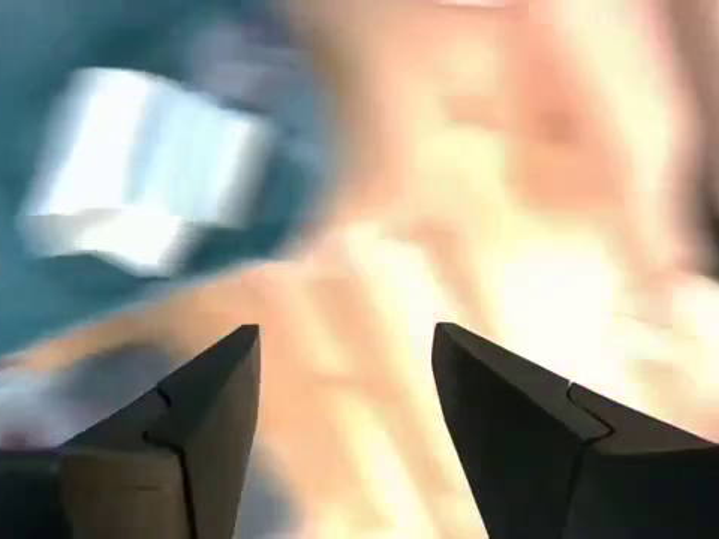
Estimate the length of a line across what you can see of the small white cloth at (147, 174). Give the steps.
Actual size ≈ 12.6 cm
Opposite edges: (118, 265), (176, 84)
Apparent size = √((176 - 118)² + (265 - 84)²) = 190 px
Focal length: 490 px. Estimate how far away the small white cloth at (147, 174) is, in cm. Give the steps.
Distance = focal length · actual size / apparent size = 490 · 12.6 / 190 = 32.5 cm
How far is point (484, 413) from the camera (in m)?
0.081
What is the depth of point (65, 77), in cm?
33.5
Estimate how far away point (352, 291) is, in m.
0.345
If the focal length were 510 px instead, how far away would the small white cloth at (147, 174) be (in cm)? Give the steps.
Distance = focal length · actual size / apparent size = 510 · 12.6 / 190 = 33.8 cm
